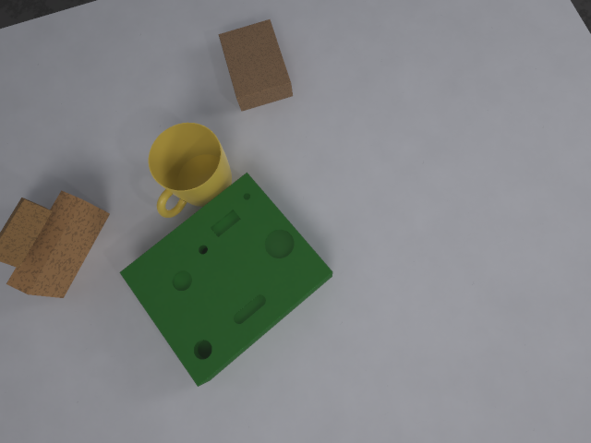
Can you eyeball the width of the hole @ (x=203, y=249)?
approximately 0.011 metres

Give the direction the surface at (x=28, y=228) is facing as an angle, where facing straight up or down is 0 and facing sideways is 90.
approximately 44 deg

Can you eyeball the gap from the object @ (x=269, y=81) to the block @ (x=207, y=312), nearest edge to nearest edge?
approximately 0.111 metres

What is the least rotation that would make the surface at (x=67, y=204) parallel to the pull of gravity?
approximately 90 deg

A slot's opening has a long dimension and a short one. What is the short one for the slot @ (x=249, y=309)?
approximately 0.013 metres

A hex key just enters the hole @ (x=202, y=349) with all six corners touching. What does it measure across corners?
approximately 0.020 metres

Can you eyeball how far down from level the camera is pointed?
approximately 74 deg

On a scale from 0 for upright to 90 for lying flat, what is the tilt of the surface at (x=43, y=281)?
approximately 0 deg

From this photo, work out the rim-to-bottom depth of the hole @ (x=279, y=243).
approximately 0.003 metres

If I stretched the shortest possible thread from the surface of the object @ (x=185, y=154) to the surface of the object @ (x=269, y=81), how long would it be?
approximately 0.070 metres

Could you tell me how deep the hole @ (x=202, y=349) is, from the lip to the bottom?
approximately 0.015 metres

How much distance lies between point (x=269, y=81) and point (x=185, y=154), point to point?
approximately 0.147 metres

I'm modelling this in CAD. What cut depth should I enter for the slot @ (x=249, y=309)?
approximately 0.004 metres

